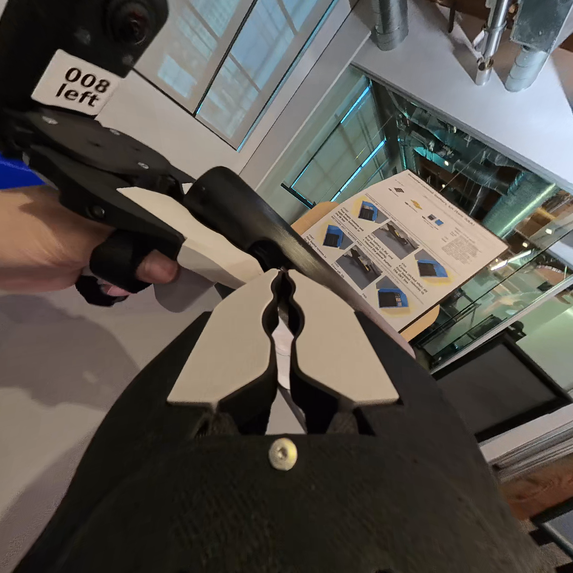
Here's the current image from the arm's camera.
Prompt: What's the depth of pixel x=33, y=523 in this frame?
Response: About 19.2 cm

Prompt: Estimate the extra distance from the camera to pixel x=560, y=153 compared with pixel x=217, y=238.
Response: About 182.5 cm

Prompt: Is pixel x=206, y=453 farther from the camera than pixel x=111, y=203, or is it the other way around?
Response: Pixel x=111, y=203

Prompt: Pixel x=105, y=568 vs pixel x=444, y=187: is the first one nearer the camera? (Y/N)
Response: Y

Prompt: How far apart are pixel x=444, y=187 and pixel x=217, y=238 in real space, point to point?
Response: About 607.9 cm

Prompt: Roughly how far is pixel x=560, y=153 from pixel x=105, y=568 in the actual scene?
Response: About 317.4 cm

